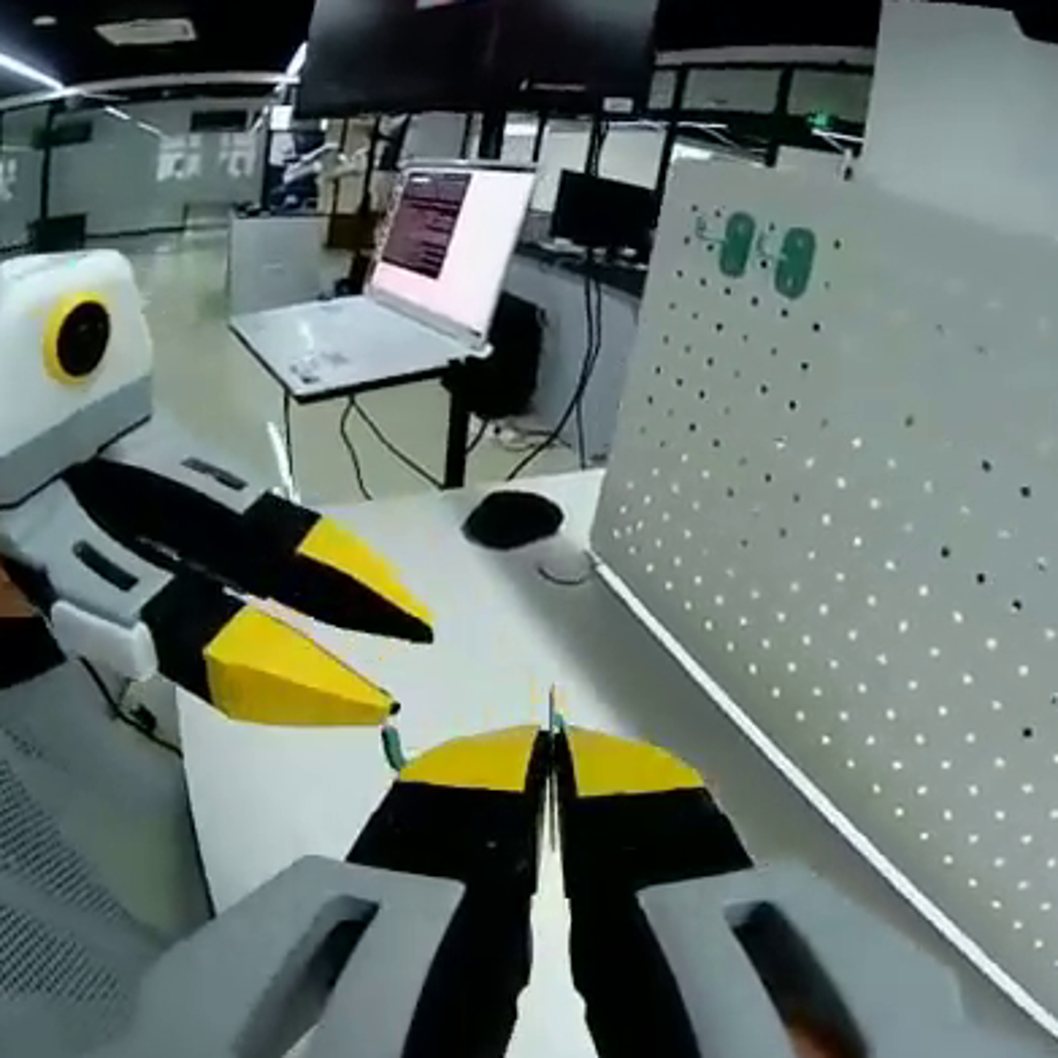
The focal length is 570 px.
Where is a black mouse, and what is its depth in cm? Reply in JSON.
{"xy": [512, 518], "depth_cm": 57.8}
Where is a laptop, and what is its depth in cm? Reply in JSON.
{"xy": [420, 315], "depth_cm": 79.2}
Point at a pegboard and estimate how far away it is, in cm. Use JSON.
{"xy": [1016, 550], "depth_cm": 20.7}
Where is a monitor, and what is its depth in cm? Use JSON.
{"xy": [458, 215], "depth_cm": 73.8}
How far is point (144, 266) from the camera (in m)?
4.41
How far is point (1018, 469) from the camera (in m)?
0.20
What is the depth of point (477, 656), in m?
0.42
